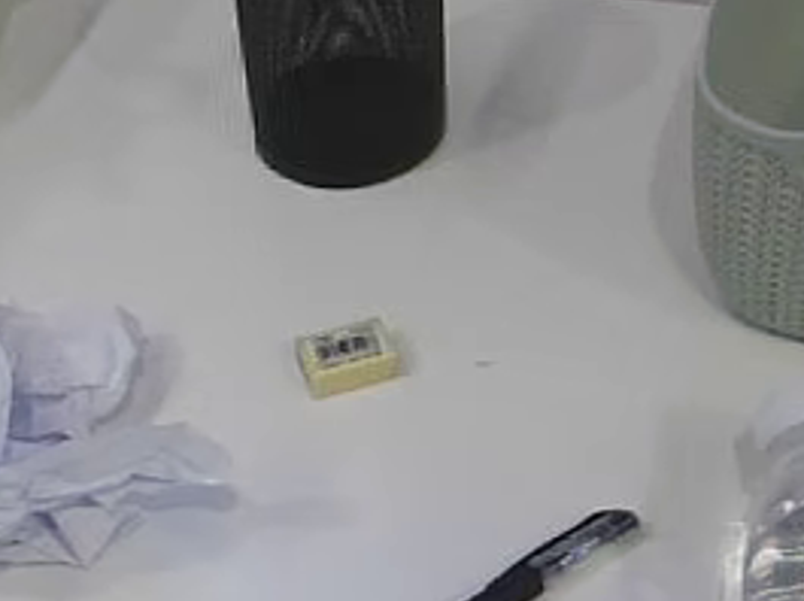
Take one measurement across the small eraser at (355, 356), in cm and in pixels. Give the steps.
Physical size ~ 3.5 cm
Edge pixels: (302, 370), (399, 346)
Size in pixels = sqrt((399 - 302)**2 + (370 - 346)**2) = 100 px
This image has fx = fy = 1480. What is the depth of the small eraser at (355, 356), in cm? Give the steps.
Depth = focal length * physical size / size in pixels = 1480 * 3.5 / 100 = 51.8 cm
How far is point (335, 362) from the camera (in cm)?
52.3
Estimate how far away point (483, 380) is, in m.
0.523
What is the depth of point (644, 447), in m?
0.493
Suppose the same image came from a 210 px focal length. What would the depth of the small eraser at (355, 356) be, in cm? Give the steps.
Depth = focal length * physical size / size in pixels = 210 * 3.5 / 100 = 7.3 cm
